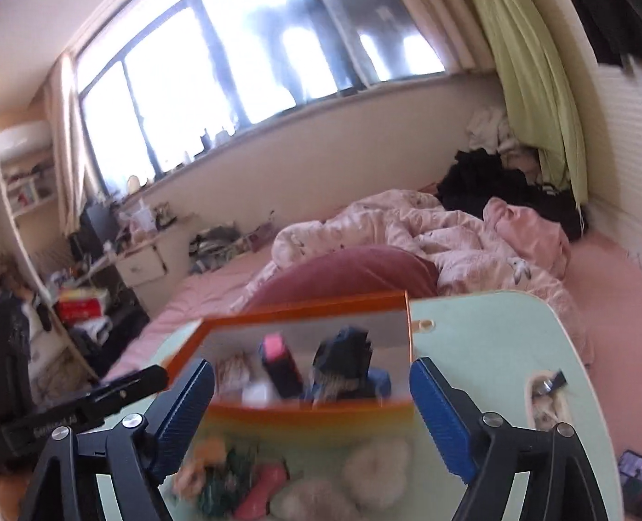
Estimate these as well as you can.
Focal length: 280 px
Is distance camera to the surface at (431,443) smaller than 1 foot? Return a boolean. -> true
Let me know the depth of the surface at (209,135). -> 4.6 feet
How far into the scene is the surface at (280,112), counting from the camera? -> 4.4 feet
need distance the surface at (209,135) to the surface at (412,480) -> 5.5 feet
